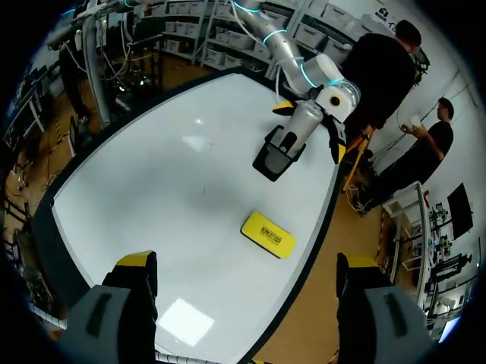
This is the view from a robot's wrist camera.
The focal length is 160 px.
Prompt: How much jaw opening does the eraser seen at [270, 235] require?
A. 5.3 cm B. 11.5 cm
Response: A.

